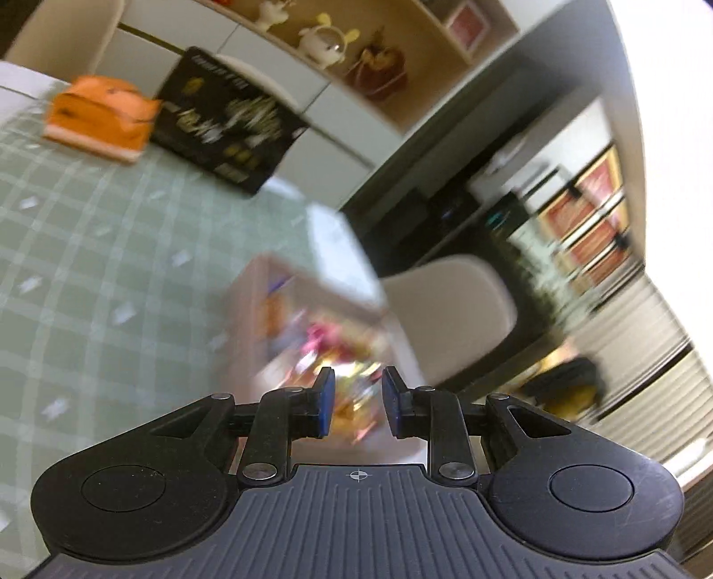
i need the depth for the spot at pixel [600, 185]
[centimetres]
~231.4 centimetres.

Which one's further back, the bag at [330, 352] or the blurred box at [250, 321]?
The bag.

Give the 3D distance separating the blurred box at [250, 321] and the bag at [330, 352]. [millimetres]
~99 millimetres.

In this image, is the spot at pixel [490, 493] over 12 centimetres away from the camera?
No.

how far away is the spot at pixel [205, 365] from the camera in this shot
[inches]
~10.5 inches.

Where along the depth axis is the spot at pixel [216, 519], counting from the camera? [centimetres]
~4.4 centimetres.

